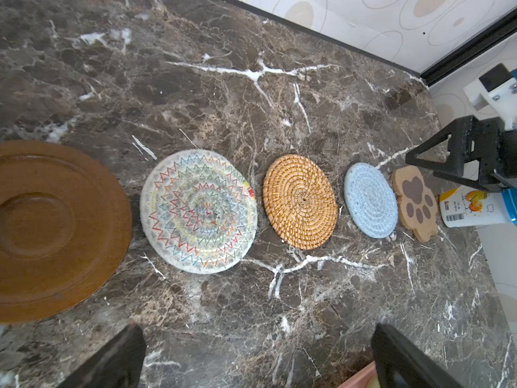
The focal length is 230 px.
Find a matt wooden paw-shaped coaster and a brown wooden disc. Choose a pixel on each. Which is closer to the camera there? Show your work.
Matt wooden paw-shaped coaster: at (417, 204), depth ≈ 38.8 cm
Brown wooden disc: at (31, 211), depth ≈ 15.1 cm
Compare the depths: 15.1 < 38.8
Answer: brown wooden disc
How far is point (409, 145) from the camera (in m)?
0.438
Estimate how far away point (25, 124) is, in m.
0.165
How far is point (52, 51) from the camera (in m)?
0.185
